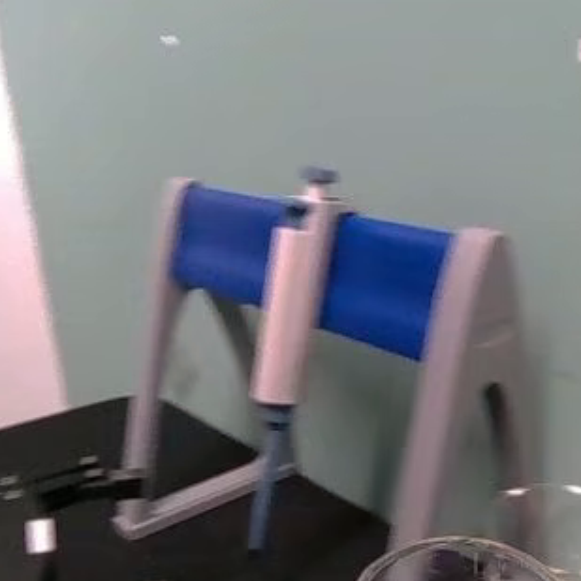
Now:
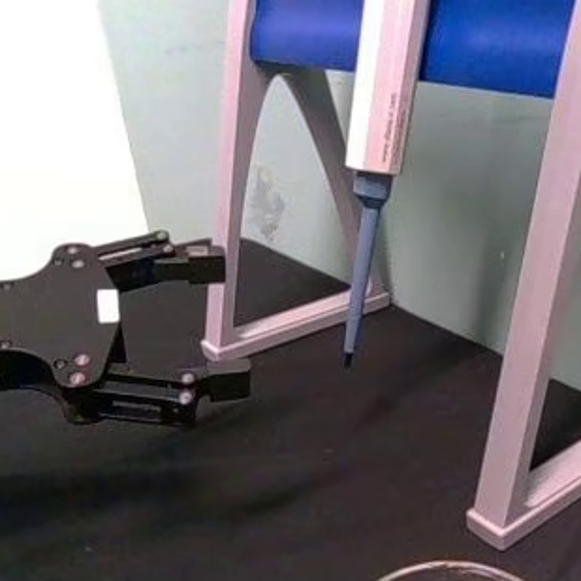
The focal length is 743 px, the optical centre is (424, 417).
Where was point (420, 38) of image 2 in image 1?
[318, 301]
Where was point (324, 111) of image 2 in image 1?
[237, 315]
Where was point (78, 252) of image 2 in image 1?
[10, 483]
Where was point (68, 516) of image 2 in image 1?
out of view
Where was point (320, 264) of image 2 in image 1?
[229, 429]
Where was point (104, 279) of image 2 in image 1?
[35, 507]
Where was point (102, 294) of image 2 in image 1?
[34, 524]
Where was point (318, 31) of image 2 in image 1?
[232, 270]
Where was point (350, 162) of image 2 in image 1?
[257, 393]
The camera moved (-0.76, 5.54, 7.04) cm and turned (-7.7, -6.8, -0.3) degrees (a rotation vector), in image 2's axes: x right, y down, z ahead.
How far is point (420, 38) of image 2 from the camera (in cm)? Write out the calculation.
Match in image 1: (318, 301)
Lens distortion: small
Without the rotation = (318, 301) rotated by (7.7, 6.8, 0.3) degrees = (406, 197)
Disparity in y = 197 − 38 = 159 px
Pixels from centre = 197 − 417 = -220 px
Depth = (focal length × move down − pixels from centre × move ahead) / disparity = (743 × 5.54 − (-220) × 7.04) / 159 = (4116.22 − (-1548.8)) / 159 = 5665.02 / 159 = 35.6 cm
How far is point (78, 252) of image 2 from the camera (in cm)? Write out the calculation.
Match in image 1: (10, 483)
Lens distortion: small
Without the rotation = (10, 483) rotated by (7.7, 6.8, 0.3) degrees = (120, 380)
Disparity in y = 380 − 252 = 128 px
Pixels from centre = 380 − 417 = -37 px
Depth = (focal length × move down − pixels from centre × move ahead) / disparity = (743 × 5.54 − (-37) × 7.04) / 128 = (4116.22 − (-260.48)) / 128 = 4376.7 / 128 = 34.2 cm
